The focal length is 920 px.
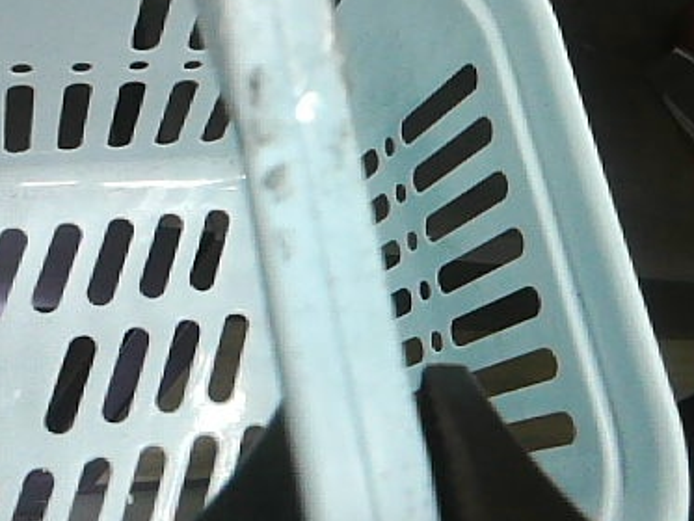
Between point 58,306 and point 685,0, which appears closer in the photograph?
point 58,306

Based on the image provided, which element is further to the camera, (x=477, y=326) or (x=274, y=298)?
(x=477, y=326)

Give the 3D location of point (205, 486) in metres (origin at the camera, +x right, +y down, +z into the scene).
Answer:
(-0.048, 0.077, 0.321)

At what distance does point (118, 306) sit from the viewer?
0.315m

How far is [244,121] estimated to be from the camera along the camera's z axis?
88 millimetres

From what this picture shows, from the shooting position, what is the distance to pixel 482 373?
10.95 inches

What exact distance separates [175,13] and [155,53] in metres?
0.018

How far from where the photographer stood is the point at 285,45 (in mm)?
88

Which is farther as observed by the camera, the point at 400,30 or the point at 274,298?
the point at 400,30

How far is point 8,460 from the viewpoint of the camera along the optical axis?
0.292m

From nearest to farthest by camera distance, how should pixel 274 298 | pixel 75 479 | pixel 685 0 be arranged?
pixel 274 298 < pixel 75 479 < pixel 685 0

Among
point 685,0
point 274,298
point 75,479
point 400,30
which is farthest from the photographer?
point 685,0

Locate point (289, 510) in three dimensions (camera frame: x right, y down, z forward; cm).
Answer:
(-0.5, 2.1, 8.1)

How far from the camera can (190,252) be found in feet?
1.076

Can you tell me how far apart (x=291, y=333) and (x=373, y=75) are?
7.78 inches

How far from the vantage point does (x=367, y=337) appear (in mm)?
88

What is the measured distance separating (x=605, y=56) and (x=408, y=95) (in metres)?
0.763

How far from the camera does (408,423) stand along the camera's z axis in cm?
8.6

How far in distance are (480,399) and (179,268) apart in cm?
23.8

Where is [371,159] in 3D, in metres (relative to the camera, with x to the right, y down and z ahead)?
(0.008, -0.035, 0.318)

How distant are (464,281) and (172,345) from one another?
0.346ft

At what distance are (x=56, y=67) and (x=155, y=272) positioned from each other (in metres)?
0.087

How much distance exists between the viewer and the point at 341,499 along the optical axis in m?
0.081
